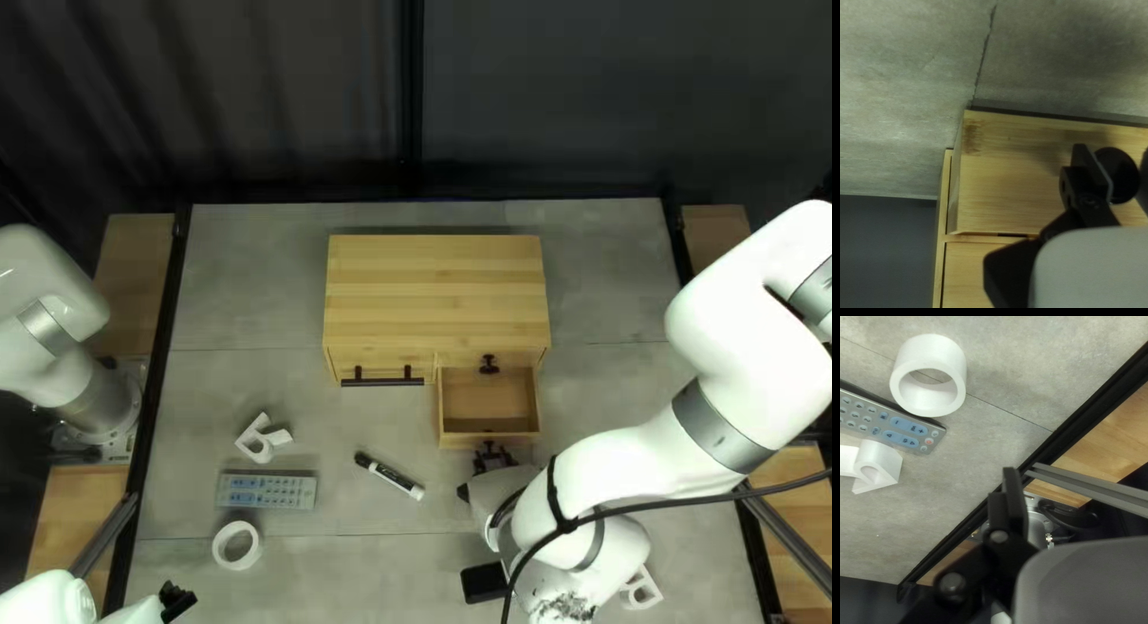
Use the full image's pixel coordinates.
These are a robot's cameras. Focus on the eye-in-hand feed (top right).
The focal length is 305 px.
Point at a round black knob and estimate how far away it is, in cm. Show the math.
Location: (1120, 175)
Edges: (1111, 147), (1129, 200)
Size in the image = sqrt((1129 - 1111)^2 + (200 - 147)^2) = 56 px
Physical size: about 2.9 cm
Distance = focal length * physical size / size in the image = 305 * 2.9 / 56 = 15.8 cm
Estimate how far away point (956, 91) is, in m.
0.182
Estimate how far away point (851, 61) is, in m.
0.156
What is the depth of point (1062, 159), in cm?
18.1
